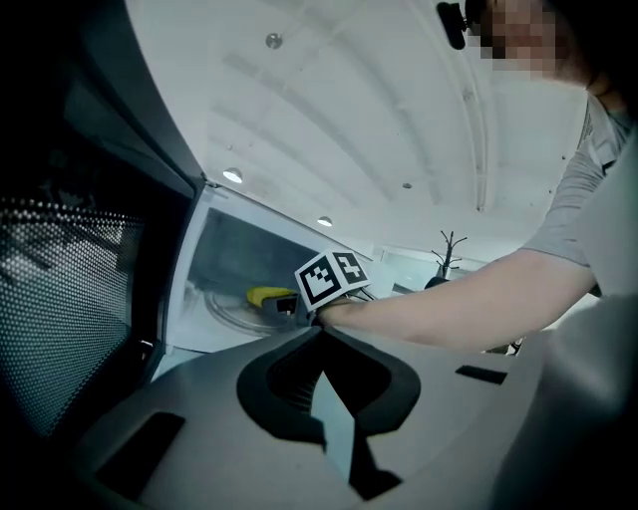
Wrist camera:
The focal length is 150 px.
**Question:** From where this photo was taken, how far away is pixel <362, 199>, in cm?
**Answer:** About 509.1cm

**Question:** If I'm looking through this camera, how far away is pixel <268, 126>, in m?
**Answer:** About 2.838m

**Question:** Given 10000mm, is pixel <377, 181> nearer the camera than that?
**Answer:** Yes

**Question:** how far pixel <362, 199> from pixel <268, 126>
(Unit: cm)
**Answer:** About 370.2cm

